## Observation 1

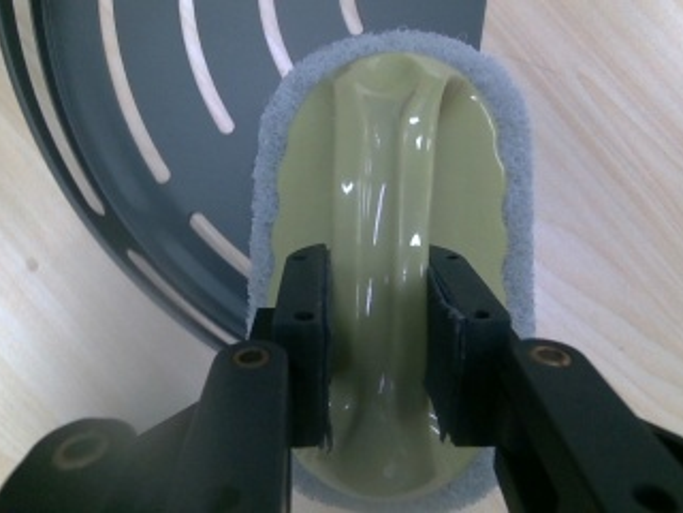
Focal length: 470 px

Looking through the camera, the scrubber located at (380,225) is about 9 cm away.
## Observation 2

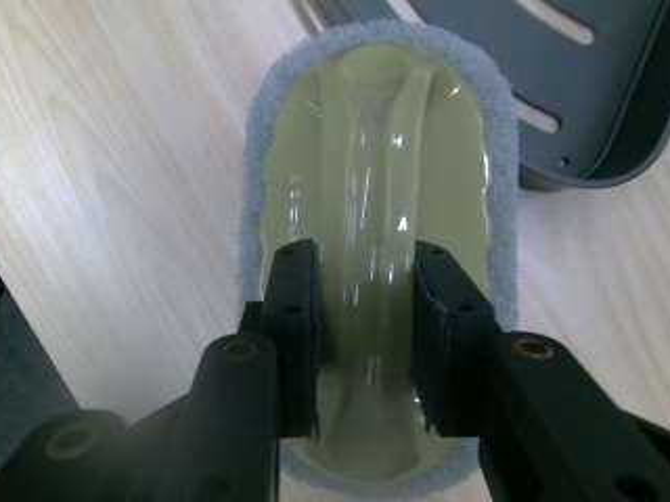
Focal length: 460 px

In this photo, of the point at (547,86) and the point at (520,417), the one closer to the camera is the point at (520,417).
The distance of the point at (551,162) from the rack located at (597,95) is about 3 cm.
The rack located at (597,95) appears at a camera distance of 20 cm.
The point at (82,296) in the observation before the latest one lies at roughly 23 cm from the camera.
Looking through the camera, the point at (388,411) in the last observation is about 9 cm away.
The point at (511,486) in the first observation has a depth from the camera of 7 cm.
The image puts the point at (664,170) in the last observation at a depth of 21 cm.
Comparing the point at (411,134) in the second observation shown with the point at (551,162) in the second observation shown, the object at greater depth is the point at (551,162) in the second observation shown.
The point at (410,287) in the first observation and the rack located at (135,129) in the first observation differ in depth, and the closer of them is the point at (410,287) in the first observation.
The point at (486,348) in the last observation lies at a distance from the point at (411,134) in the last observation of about 4 cm.
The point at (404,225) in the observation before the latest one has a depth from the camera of 9 cm.
